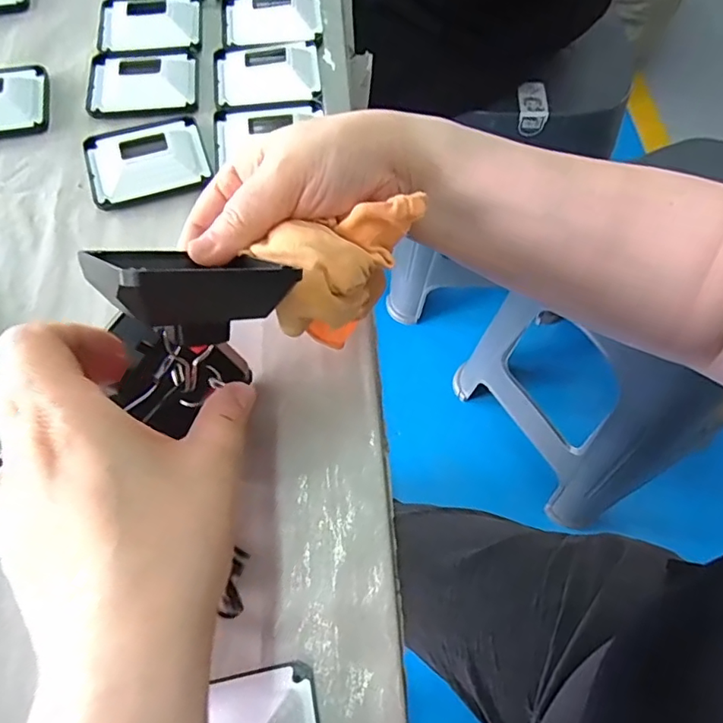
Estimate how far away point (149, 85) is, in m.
0.39
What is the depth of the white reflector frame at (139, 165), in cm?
36.5
